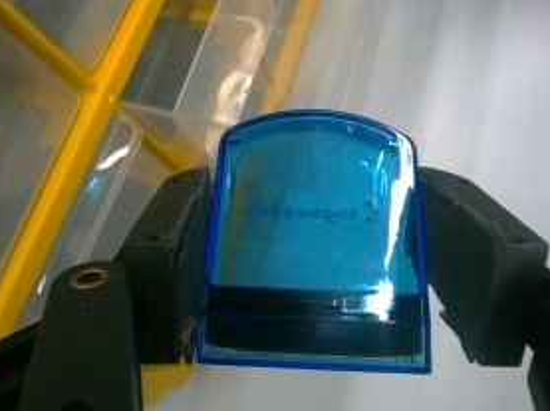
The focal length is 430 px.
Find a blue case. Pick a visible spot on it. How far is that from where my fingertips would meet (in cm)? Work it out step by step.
Where the fingertips would meet: pixel (312, 201), depth ≈ 11.4 cm
Blue case: pixel (312, 223), depth ≈ 8.7 cm
Forward = object depth - fingertip depth = 8.7 - 11.4 = -2.7 cm
Right of the fingertips ≈ -0.2 cm
Down from the fingertips ≈ 0.3 cm
Straight-line distance = √(forward² + right² + down²) = √((-2.7)² + (-0.2)² + 0.3²) = 2.7 cm
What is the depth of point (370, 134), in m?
0.093
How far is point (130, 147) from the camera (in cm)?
19.9
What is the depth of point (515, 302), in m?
0.071
